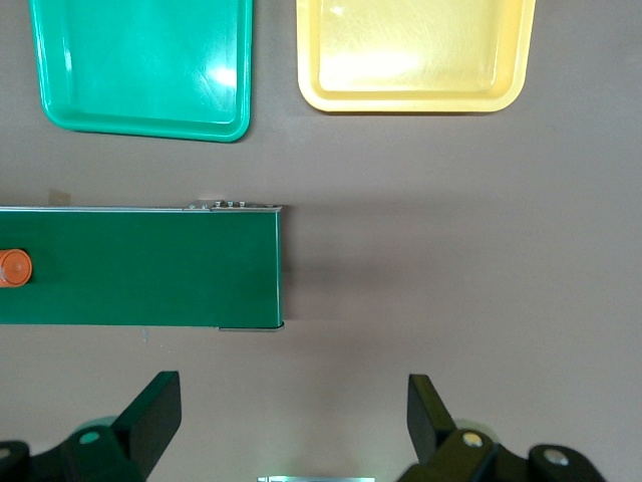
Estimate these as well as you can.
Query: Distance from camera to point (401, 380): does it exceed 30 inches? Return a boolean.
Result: false
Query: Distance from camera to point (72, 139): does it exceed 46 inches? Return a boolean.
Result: false
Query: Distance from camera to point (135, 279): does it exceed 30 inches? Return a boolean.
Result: false
